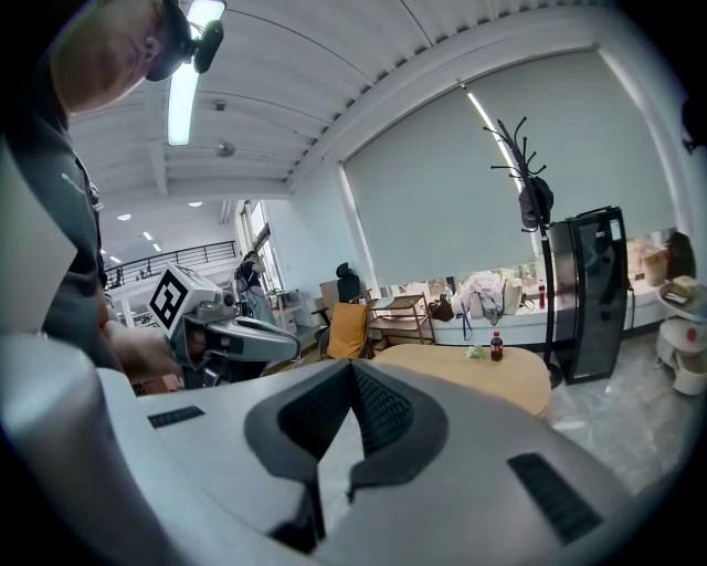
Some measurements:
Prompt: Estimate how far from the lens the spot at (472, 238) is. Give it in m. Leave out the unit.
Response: 1.33

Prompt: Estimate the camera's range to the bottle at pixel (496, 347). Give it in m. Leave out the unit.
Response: 0.64

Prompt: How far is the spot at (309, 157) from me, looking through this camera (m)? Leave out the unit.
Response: 2.04

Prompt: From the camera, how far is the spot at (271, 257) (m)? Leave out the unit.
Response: 4.59

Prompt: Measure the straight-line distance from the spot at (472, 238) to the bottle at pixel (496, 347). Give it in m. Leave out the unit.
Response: 1.06

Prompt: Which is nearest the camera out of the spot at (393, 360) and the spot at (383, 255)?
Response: spot at (393, 360)

